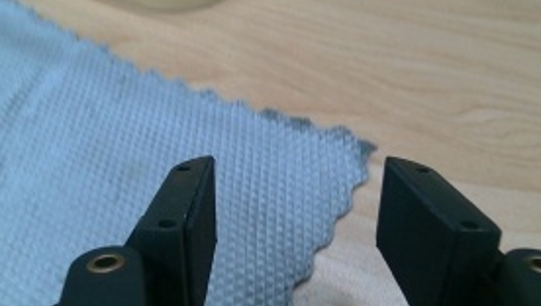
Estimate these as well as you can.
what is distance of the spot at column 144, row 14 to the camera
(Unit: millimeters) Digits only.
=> 208
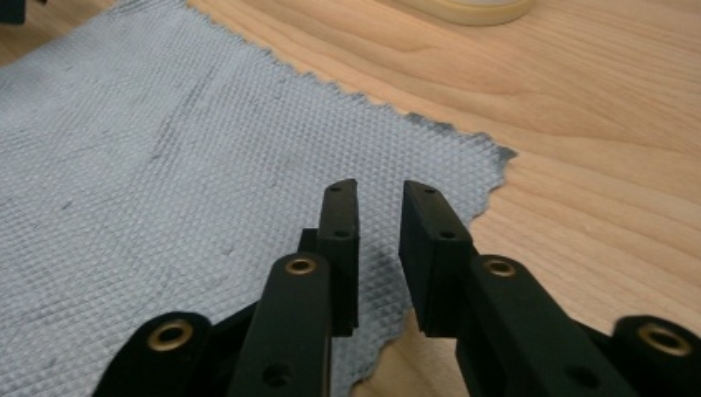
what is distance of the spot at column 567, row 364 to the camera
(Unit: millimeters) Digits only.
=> 47
